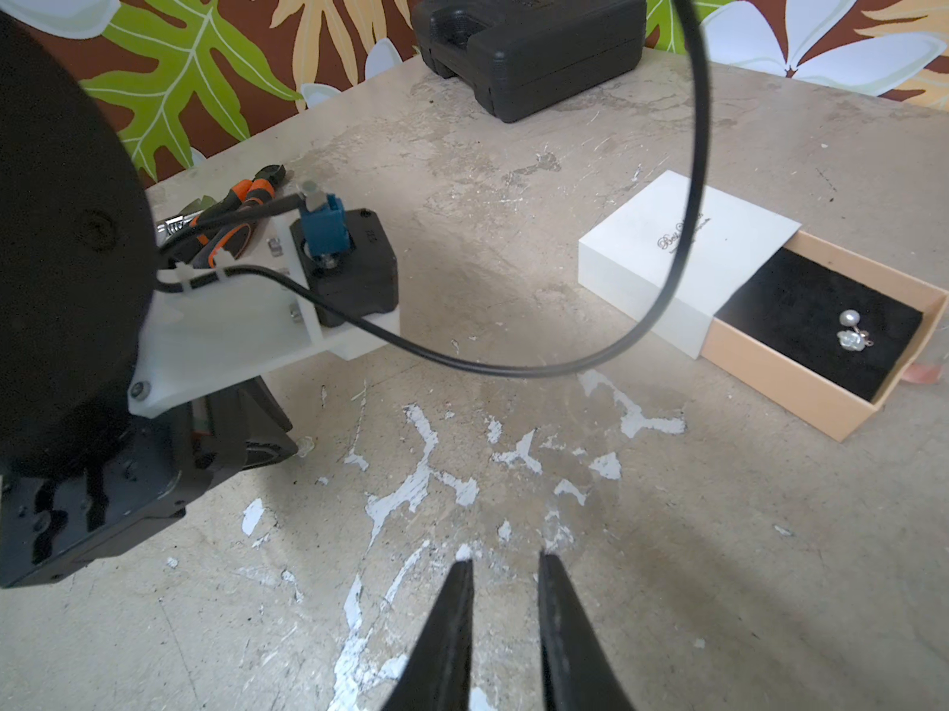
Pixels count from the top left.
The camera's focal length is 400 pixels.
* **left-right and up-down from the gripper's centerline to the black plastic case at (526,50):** right 19 mm / up 160 mm
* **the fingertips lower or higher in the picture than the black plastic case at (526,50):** lower
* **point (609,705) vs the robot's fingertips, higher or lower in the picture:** lower
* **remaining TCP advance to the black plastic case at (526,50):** 397 mm
